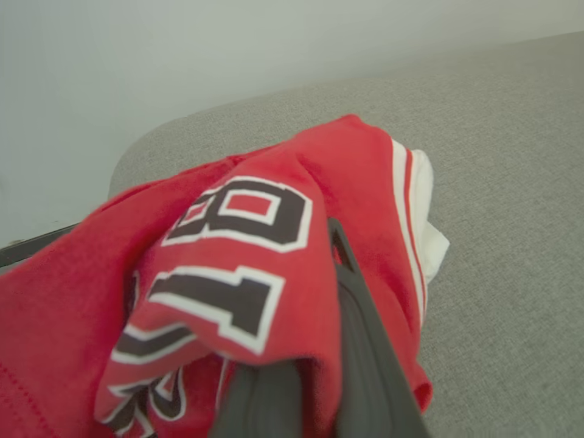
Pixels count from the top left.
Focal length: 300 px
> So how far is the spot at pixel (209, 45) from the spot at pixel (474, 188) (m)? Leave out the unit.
0.43
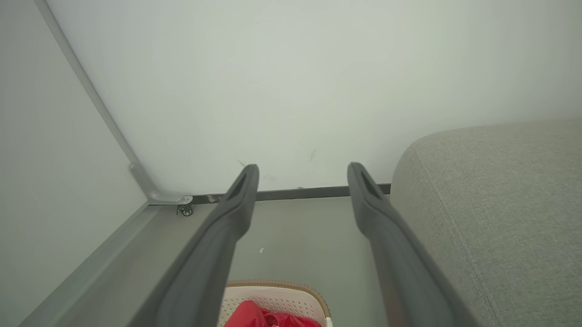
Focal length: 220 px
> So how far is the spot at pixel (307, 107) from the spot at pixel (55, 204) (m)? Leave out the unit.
0.80
